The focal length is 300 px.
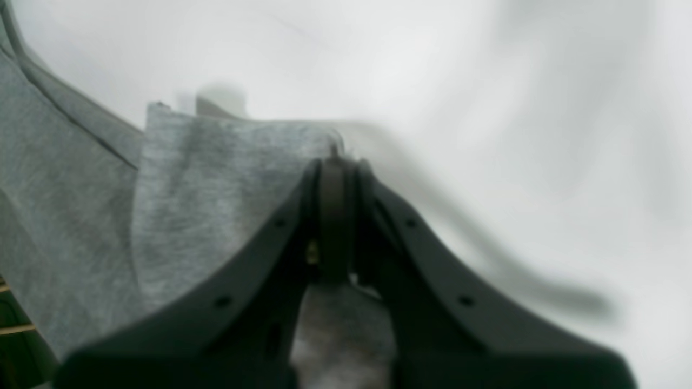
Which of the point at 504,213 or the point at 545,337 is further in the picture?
the point at 504,213

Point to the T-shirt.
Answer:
(216,189)

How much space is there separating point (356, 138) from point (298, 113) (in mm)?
30

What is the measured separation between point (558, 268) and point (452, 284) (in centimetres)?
7.5

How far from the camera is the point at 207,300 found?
0.190 ft

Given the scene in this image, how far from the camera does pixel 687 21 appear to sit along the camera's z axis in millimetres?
89

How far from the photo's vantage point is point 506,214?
0.378ft

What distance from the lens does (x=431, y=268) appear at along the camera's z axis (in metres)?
0.067

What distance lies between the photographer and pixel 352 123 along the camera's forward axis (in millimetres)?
131

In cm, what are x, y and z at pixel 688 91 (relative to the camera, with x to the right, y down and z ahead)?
(10.8, -3.3, 9.1)

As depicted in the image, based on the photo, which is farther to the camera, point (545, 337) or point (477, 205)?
point (477, 205)

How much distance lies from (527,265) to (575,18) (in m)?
0.089

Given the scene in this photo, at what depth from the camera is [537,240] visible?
112mm

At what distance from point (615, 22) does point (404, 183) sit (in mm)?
88

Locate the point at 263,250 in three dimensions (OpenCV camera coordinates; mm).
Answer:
(-21, 14, 74)

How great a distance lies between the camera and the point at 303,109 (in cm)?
13.7

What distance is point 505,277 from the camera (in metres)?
0.117
